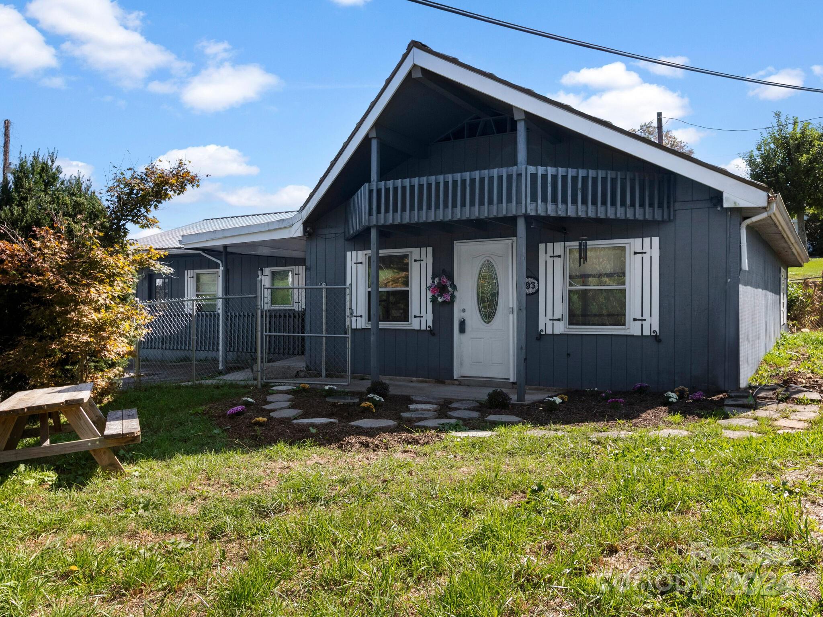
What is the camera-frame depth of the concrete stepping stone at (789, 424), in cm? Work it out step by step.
Opposite edges: (774, 421), (809, 425)
Real size across the line of sight ≈ 33.8 cm
Size in the image = √((809 − 774)² + (425 − 421)²) = 35 px
Focal length ≈ 600 px
Depth = focal length × real size / size in the image = 600 × 33.8 / 35 = 579.4 cm
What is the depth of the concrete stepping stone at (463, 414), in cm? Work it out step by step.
Opposite edges: (447, 414), (480, 414)
Real size across the line of sight ≈ 36.9 cm
Size in the image = 480 − 447 = 33 px
Depth = focal length × real size / size in the image = 600 × 36.9 / 33 = 670.9 cm
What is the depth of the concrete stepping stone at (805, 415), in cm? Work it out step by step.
Opposite edges: (789, 415), (819, 415)
Real size across the line of sight ≈ 29.7 cm
Size in the image = 819 − 789 = 30 px
Depth = focal length × real size / size in the image = 600 × 29.7 / 30 = 594.0 cm
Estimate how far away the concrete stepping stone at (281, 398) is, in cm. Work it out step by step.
Opposite edges: (266, 398), (293, 397)
Real size across the line of sight ≈ 36.1 cm
Size in the image = √((293 − 266)² + (398 − 397)²) = 27 px
Depth = focal length × real size / size in the image = 600 × 36.1 / 27 = 802.2 cm
